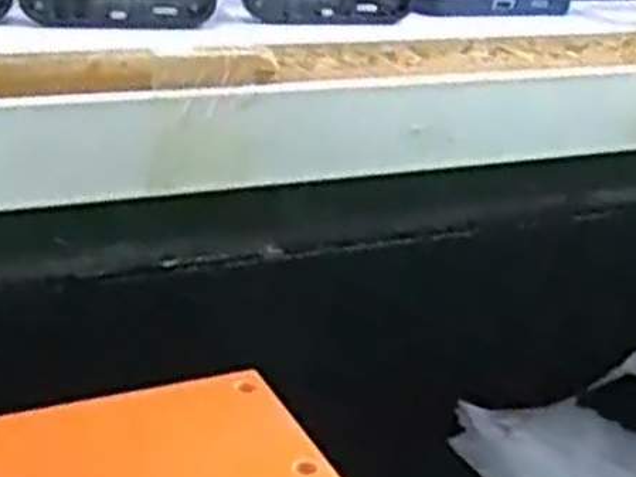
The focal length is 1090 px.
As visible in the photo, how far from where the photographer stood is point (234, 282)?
4.742 feet

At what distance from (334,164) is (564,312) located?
3.861 ft

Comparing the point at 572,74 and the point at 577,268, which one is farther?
the point at 577,268

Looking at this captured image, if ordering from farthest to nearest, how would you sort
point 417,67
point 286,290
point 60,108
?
point 286,290 > point 417,67 > point 60,108

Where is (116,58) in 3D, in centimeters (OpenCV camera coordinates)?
(-7.2, -6.5, 39.2)

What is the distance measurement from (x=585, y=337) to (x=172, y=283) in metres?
0.605

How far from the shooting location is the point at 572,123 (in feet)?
1.631

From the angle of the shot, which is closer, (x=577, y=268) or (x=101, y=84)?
(x=101, y=84)

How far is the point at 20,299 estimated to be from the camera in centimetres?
129.4

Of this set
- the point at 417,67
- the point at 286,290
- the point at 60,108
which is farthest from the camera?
the point at 286,290

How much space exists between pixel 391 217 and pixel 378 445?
33.2 cm

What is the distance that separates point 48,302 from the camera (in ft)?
4.335

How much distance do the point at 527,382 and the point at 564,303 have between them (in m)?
0.128

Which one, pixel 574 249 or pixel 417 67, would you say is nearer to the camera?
pixel 417 67

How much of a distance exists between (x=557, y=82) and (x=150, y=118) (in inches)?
7.49

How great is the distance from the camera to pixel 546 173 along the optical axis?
171.4 centimetres

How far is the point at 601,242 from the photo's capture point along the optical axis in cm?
155.4

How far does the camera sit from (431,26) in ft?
1.542

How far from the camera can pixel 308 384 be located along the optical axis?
1529mm

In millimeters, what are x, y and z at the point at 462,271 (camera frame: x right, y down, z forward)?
(208, 47, 1553)

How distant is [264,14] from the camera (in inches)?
18.33

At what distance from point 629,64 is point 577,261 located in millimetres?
1093

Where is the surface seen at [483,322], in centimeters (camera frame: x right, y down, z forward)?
(24.1, 12.1, 157.1)
